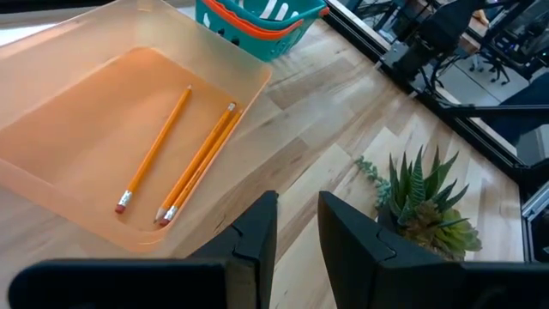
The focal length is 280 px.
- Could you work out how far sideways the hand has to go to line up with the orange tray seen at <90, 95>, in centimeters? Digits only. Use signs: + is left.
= 21.0
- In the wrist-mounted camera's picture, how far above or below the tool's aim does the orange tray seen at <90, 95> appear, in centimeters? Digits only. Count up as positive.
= 1.6
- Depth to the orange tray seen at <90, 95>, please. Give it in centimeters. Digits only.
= 29.6
